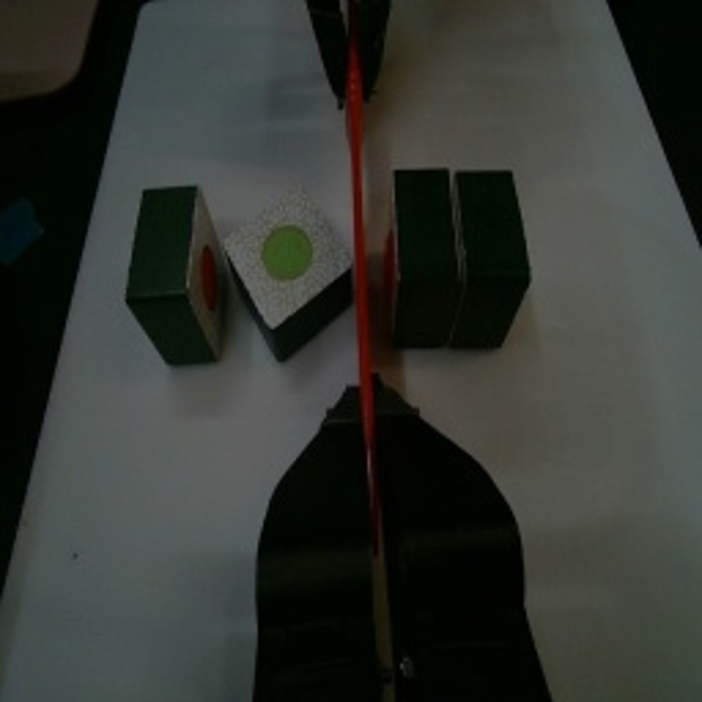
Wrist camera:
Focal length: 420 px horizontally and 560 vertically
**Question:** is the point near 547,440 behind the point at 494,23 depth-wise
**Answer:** Nope.

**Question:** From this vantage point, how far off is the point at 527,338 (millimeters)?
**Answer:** 151 mm.

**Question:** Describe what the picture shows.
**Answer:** A dim view from above shows dark green blocks on a pale surface, on either side of a thin red strip running between black parts.

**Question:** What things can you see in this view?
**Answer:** Dark green blocks with patterned faces, a thin red divider, black gripper-like parts and a pale flat surface are in view.

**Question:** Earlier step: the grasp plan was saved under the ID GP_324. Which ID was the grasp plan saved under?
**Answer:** GP_324

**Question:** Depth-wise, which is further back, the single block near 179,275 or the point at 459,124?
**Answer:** The point at 459,124.

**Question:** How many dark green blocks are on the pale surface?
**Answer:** There are four dark green blocks.

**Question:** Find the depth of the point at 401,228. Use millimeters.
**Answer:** 128 mm.

